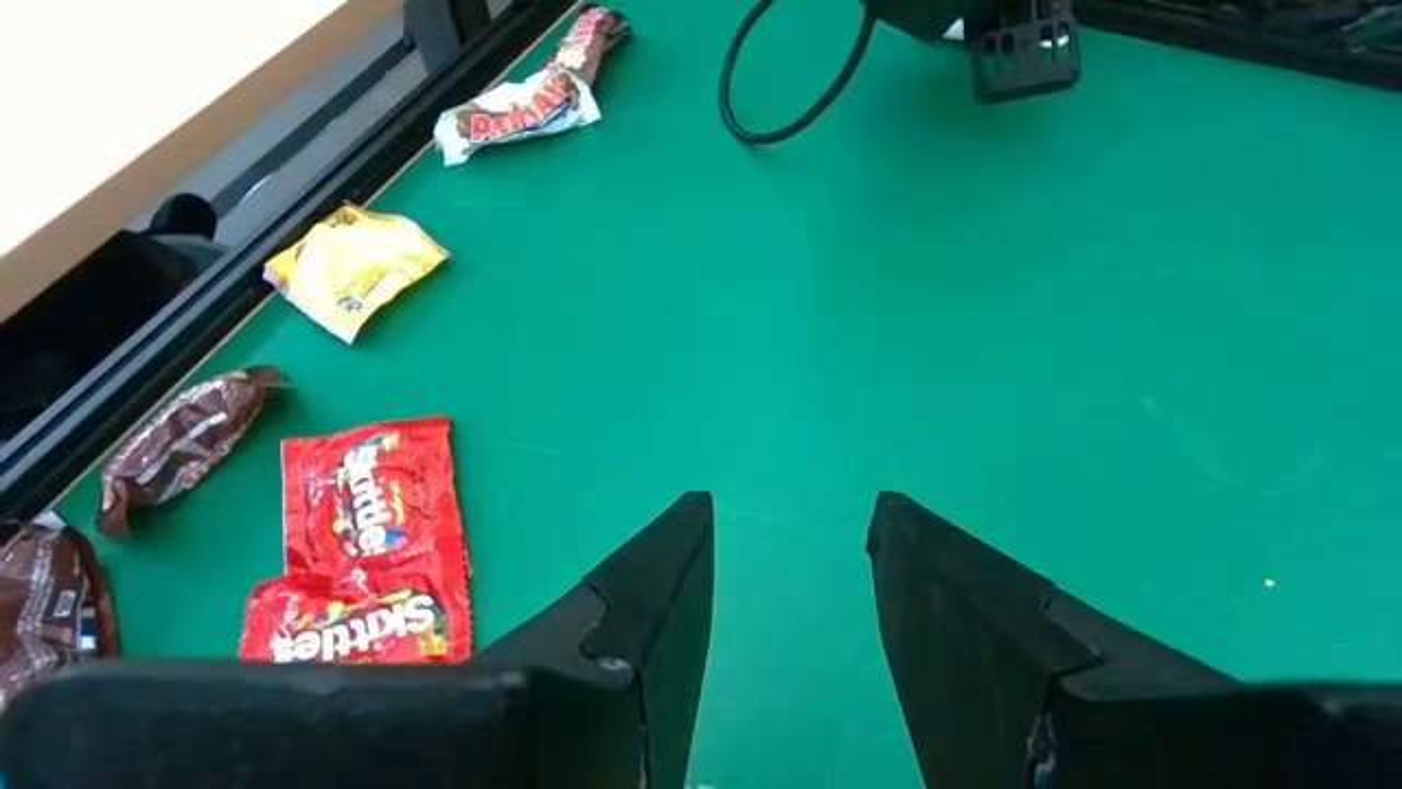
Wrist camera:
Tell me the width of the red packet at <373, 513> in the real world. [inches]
2.8

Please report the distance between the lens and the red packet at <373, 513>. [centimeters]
29.4

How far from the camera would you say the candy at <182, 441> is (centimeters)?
29.9

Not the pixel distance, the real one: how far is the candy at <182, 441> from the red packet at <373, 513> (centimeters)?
9.0

